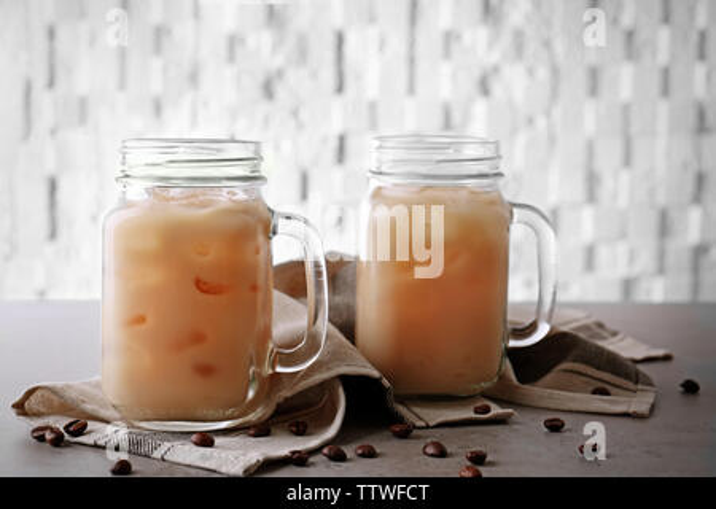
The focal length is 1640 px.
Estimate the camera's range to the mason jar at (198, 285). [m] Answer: 0.757 m
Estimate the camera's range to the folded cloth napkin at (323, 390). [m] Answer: 0.812 m
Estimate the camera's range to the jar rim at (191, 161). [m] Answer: 0.766 m
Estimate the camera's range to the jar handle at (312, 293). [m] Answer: 0.803 m
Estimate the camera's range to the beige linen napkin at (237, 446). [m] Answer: 0.744 m
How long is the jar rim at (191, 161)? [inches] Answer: 2.6 in
